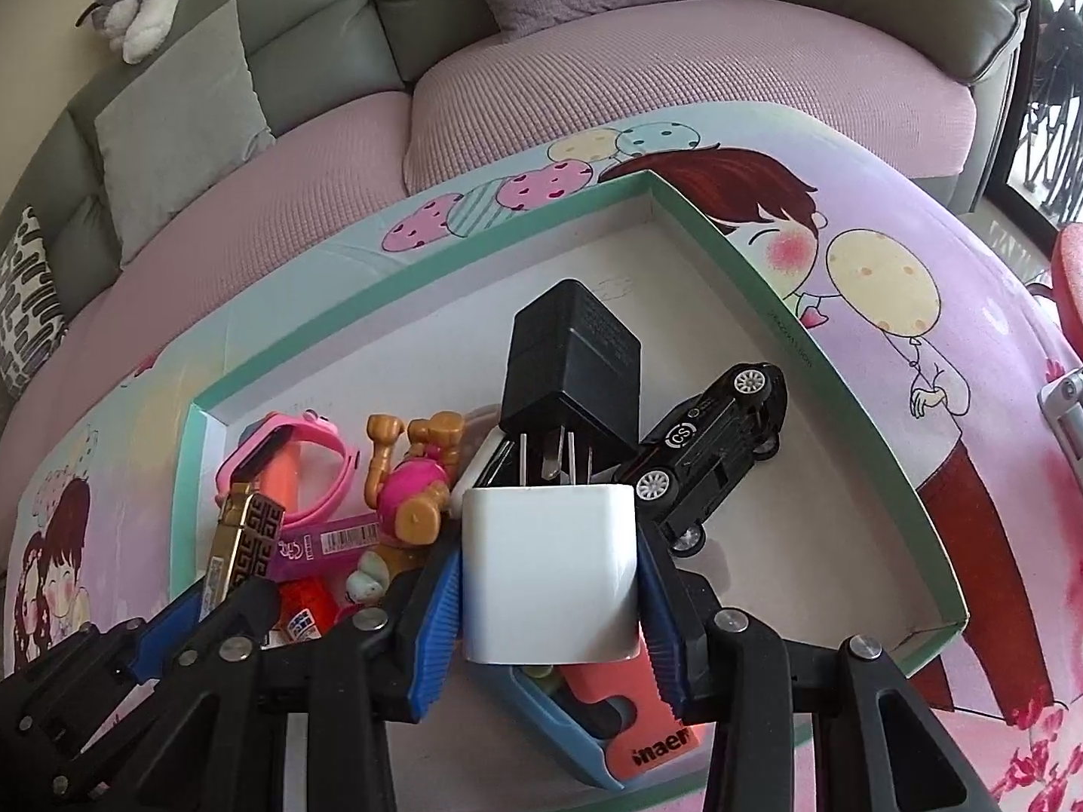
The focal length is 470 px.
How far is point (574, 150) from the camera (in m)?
0.29
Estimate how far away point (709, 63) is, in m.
0.35
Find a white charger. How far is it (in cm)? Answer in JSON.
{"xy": [546, 554], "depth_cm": 10.0}
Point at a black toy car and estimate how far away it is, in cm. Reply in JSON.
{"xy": [693, 458], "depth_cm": 12.6}
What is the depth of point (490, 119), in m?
0.38
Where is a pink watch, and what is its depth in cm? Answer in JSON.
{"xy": [274, 431], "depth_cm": 17.6}
